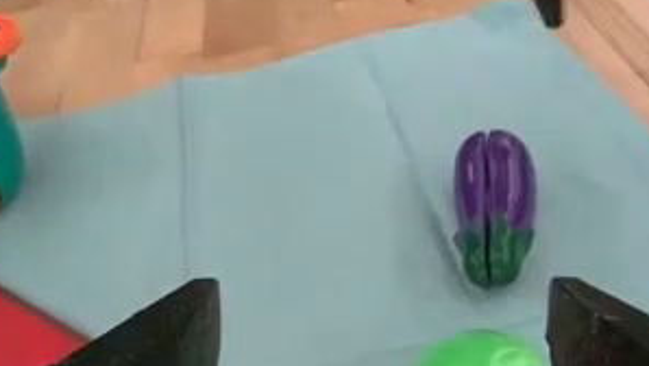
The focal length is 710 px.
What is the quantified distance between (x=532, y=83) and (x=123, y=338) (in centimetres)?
32.9

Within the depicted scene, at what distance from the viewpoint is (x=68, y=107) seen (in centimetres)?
44.5

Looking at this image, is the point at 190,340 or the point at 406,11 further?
the point at 406,11

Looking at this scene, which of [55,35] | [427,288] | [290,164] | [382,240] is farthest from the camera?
[55,35]

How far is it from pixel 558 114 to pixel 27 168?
0.286 m

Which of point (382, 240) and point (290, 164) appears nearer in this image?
point (382, 240)

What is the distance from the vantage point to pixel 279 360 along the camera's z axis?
0.264 meters

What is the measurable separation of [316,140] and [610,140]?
5.62 inches

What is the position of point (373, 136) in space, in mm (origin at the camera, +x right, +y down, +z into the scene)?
(25, -24, 362)

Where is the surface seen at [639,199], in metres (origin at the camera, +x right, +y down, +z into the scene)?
(0.133, 0.007, 0.298)

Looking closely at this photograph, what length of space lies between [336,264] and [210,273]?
0.056m

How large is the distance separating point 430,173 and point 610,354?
0.822ft

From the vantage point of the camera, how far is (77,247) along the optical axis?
33.4 cm

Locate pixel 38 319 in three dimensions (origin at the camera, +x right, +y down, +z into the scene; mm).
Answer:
(-123, 59, 301)

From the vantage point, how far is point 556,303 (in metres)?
0.102

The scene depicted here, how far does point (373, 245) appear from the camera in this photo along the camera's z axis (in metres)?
0.303

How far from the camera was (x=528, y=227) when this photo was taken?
27.4cm

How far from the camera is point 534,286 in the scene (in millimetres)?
272

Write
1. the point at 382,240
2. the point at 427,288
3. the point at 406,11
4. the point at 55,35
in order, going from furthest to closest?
the point at 55,35 > the point at 406,11 > the point at 382,240 > the point at 427,288

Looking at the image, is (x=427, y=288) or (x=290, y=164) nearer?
(x=427, y=288)

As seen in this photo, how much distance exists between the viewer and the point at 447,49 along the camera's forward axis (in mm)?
413

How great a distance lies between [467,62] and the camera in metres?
0.398

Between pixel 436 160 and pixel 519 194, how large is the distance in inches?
2.65
